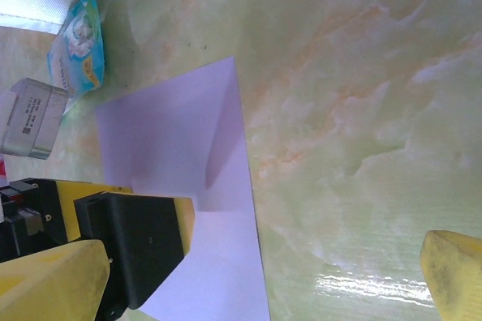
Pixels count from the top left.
Is the teal packet less than 0.1 m away from the gripper tips or not? Answer: No.
Based on this wrist cam shot, is the paper seen at (172, 139) left of where the TCP is now? Answer: Yes.
how far do I still have to push forward to be even with the paper seen at (172, 139)
Tell me briefly. Answer: Approximately 0.142 m.
